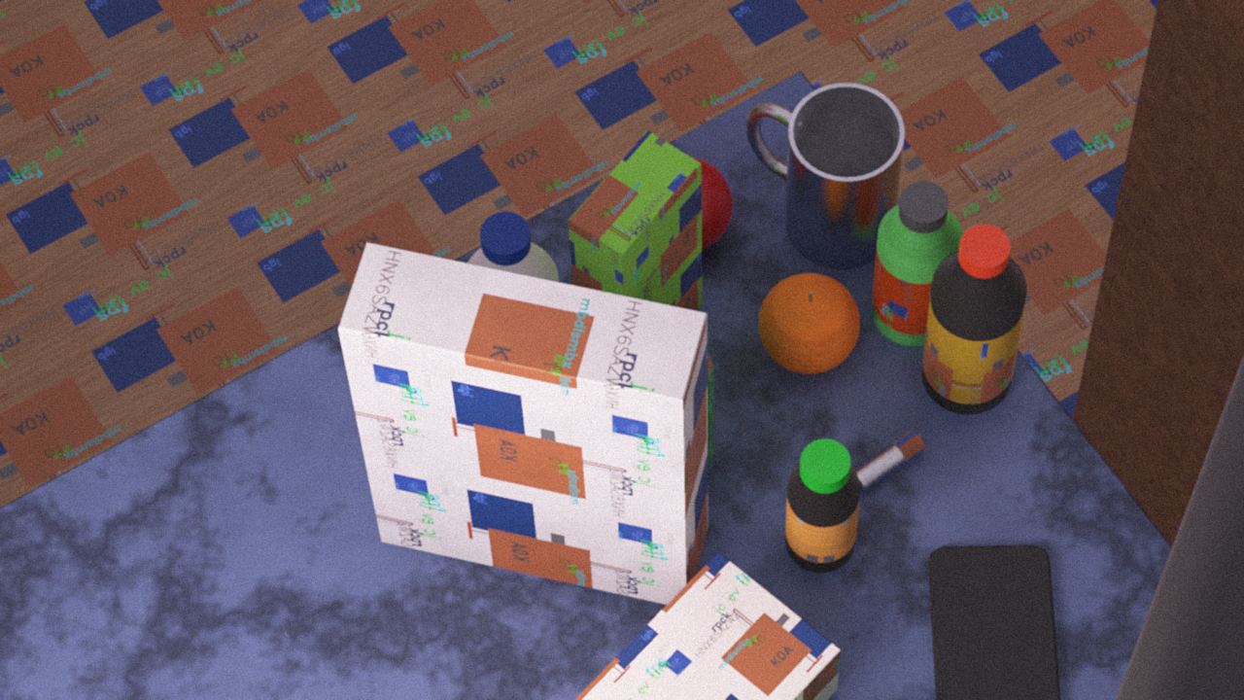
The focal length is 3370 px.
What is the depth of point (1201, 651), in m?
1.324
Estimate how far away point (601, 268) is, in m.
2.050
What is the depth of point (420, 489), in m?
2.037
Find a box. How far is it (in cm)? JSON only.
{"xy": [531, 422], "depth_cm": 191.9}
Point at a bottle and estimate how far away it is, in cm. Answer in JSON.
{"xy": [974, 324], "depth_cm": 205.2}
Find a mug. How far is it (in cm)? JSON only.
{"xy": [839, 148], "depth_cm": 220.7}
